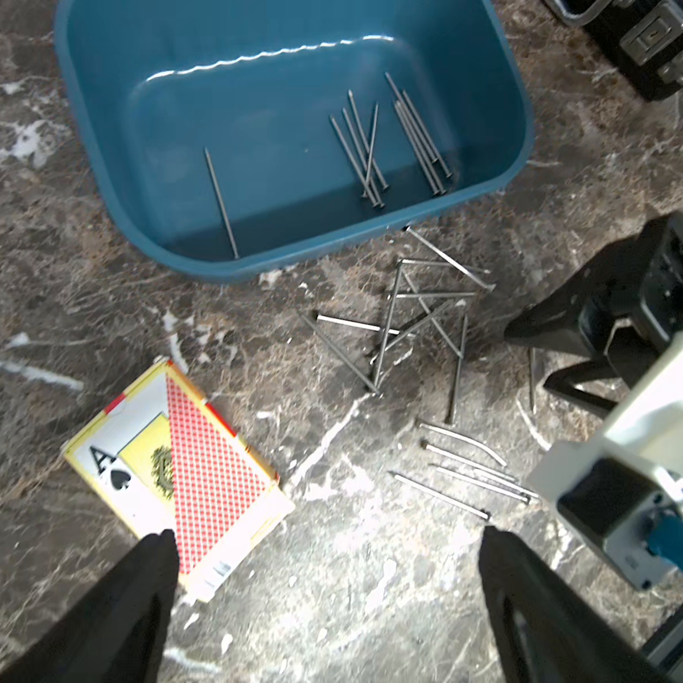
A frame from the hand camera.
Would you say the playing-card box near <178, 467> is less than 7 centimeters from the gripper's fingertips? no
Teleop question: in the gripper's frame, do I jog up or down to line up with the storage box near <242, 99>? up
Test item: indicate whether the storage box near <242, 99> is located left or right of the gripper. left
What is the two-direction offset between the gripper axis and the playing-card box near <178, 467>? left: 3.2 inches / down: 2.5 inches
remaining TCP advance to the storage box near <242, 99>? 9.4 inches
